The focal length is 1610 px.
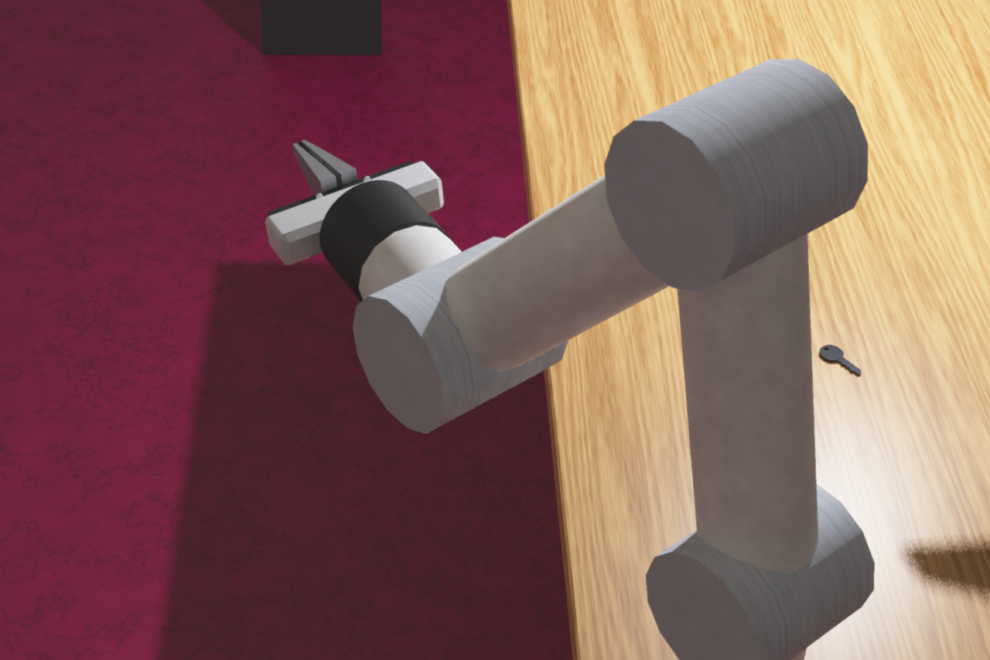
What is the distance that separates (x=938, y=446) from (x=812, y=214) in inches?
22.01

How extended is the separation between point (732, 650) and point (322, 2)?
2.36 meters

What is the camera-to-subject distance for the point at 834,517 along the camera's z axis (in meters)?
0.87

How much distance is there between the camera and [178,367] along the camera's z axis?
7.820 ft

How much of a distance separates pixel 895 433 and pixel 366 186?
19.82 inches

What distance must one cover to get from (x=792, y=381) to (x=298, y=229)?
1.164 feet

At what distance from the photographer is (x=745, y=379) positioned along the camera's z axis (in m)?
0.78

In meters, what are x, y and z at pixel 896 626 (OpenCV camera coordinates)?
(0.277, 0.205, 1.108)

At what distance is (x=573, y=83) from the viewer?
5.423 ft

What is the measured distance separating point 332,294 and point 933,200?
1221mm

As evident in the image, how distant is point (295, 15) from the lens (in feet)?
9.97

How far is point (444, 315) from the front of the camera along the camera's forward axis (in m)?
0.88

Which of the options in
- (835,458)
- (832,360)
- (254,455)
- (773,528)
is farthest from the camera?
(254,455)

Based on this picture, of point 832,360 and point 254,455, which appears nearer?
point 832,360

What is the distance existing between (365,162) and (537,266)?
2023 millimetres

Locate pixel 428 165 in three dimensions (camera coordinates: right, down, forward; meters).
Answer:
(-0.117, -0.290, 2.819)

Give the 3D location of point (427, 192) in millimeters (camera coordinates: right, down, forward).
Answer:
(-43, -88, 1032)

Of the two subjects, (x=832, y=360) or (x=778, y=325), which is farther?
(x=832, y=360)

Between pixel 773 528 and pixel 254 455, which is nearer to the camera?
pixel 773 528

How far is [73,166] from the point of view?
9.123 feet

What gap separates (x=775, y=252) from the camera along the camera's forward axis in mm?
751

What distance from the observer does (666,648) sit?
1087 mm

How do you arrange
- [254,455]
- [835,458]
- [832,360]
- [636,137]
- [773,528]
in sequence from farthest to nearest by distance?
1. [254,455]
2. [832,360]
3. [835,458]
4. [773,528]
5. [636,137]
